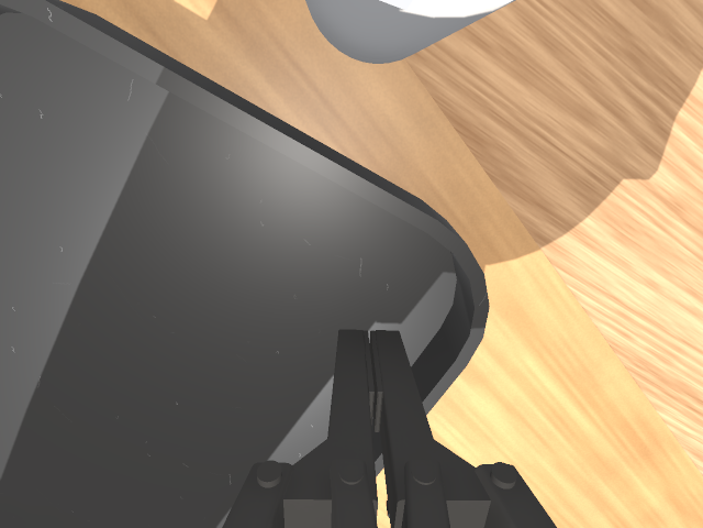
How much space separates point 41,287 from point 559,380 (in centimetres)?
18.9

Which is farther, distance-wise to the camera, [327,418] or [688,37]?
[327,418]

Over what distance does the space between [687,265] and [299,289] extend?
0.441 ft

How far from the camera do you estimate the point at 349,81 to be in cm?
11.0

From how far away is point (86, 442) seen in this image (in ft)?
0.513

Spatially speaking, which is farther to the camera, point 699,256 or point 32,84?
point 699,256

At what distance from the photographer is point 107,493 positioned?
16.8 centimetres

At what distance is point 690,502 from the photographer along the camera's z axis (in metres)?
0.186

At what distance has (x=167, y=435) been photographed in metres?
0.156

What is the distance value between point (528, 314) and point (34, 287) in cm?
16.9

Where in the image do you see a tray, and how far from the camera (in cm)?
(186,281), 12.9 cm

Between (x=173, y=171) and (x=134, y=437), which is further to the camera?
(x=134, y=437)

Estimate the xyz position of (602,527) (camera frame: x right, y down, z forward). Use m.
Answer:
(0.122, 0.128, 0.191)

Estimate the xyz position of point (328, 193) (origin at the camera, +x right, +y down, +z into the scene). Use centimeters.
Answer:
(-0.7, -2.1, 11.9)

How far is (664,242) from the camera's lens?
0.435ft

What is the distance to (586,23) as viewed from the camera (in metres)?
0.106

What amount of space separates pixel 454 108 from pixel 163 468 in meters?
0.176

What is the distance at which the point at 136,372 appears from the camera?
0.143 m
